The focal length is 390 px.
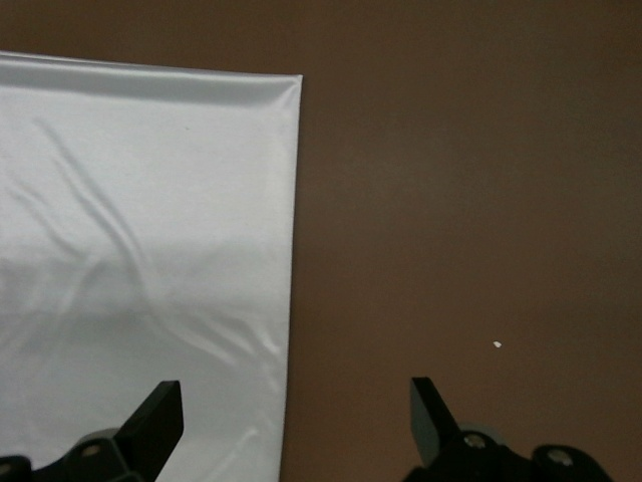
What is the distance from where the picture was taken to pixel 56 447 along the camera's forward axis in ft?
1.78

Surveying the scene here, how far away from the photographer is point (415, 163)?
530 mm

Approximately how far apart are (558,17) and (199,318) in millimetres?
639

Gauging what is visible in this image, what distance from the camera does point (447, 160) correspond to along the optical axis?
1.744 ft

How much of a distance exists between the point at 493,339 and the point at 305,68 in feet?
1.51

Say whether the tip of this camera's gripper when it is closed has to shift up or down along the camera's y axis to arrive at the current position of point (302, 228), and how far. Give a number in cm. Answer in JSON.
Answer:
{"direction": "up", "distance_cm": 7.9}

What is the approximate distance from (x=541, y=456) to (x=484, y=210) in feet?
1.59

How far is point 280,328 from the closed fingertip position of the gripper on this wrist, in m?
0.39

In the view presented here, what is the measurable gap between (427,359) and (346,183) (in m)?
0.28

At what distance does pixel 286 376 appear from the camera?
1.803 ft

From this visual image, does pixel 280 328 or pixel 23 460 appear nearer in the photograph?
pixel 23 460

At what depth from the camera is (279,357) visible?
545 millimetres

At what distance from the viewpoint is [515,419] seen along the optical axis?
0.57 metres

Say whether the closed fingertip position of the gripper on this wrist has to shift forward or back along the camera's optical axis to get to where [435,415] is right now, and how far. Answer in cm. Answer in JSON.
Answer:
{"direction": "back", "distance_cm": 4.4}

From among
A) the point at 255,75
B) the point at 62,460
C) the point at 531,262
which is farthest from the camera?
the point at 531,262

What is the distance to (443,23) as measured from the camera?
1.692 ft

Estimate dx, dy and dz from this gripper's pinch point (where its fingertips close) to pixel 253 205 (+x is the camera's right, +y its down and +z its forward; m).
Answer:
(-0.084, -0.110, 0.363)

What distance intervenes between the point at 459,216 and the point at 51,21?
1.953ft

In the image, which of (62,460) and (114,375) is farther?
(114,375)

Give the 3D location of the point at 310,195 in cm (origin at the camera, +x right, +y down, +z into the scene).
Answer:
(-1.8, -6.4, 52.9)

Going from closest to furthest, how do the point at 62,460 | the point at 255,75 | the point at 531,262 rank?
the point at 62,460
the point at 255,75
the point at 531,262

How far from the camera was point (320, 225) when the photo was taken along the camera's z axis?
533mm

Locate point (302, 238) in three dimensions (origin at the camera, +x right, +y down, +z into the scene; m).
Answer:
(-0.029, -0.006, 0.534)

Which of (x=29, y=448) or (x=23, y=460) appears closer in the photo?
(x=23, y=460)

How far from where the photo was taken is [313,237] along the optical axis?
534 millimetres

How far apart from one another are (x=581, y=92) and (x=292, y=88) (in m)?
0.40

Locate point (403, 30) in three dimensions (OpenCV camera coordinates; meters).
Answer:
(0.107, -0.283, 0.514)
